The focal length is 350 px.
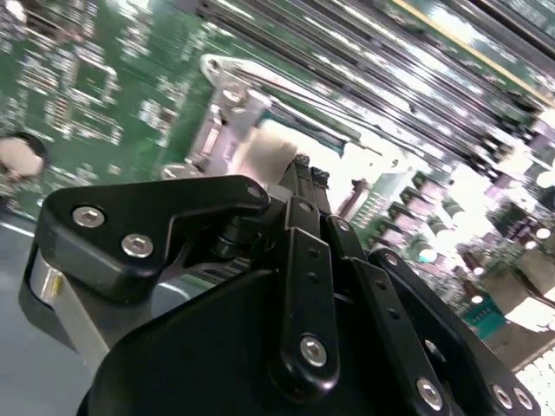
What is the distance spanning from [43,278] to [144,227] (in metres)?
0.02

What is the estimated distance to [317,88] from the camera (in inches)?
5.76

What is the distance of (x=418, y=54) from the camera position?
5.46 inches

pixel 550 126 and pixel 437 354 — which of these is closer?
pixel 437 354

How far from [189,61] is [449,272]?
17.8 cm

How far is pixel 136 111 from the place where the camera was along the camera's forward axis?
15.5 cm

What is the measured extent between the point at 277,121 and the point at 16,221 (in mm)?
149

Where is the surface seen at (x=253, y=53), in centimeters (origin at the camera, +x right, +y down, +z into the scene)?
(-0.9, -6.3, 14.1)

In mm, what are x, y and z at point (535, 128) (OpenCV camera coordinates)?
(108, -32, 142)

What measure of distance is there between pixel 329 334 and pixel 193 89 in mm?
121

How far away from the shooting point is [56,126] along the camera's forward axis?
159 mm

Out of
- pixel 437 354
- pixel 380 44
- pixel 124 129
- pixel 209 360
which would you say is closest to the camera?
pixel 209 360

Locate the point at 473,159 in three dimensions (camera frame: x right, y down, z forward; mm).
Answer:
(92, -22, 159)

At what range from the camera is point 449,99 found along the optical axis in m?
0.15

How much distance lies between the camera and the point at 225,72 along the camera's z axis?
14.3 centimetres

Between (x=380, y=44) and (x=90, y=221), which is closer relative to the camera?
(x=90, y=221)

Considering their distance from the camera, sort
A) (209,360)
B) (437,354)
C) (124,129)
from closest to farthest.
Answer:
(209,360), (437,354), (124,129)

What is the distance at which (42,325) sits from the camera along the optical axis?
0.08 m

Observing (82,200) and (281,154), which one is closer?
(82,200)

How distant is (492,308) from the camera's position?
0.20 metres

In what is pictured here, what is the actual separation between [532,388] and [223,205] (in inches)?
7.59

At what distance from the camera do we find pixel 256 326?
0.07 meters

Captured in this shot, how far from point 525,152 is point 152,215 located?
0.497ft
